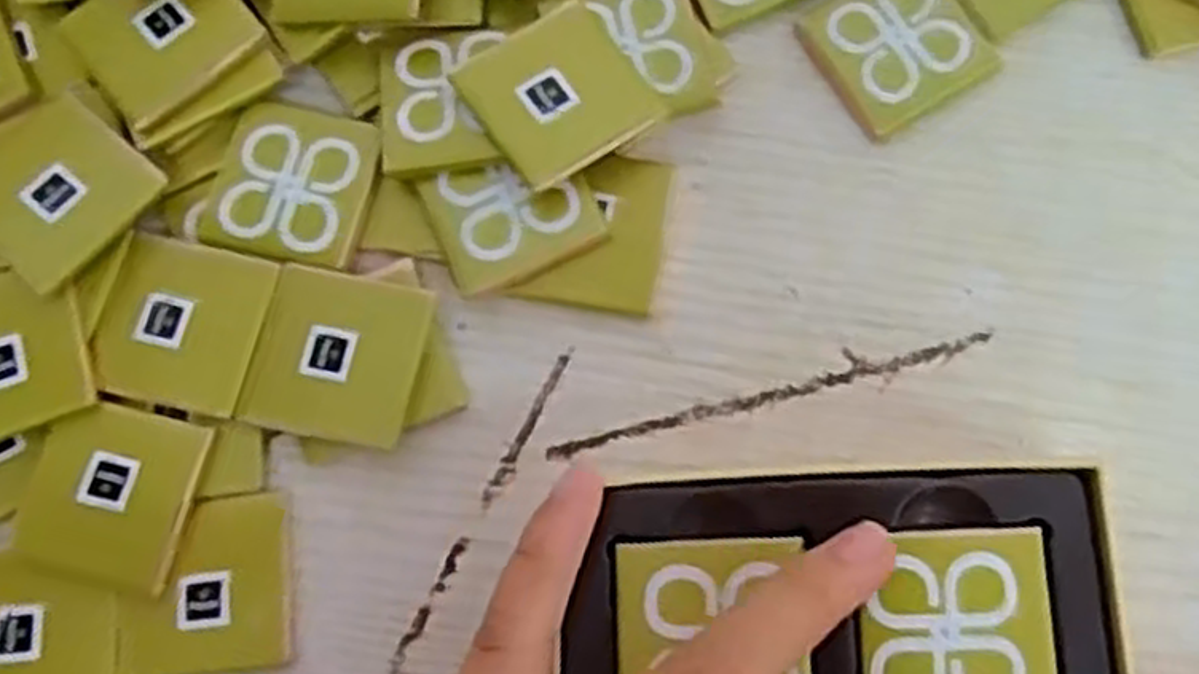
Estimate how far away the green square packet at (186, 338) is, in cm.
25.1
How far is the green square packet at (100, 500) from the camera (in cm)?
24.5
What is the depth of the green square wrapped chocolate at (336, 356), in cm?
25.0
